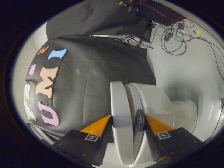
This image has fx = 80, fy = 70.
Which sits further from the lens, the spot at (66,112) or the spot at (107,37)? spot at (107,37)
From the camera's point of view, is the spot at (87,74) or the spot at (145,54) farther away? spot at (145,54)
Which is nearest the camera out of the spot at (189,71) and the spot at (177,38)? spot at (189,71)
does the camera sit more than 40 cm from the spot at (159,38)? yes
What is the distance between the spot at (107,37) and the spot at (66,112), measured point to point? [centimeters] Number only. 114.5
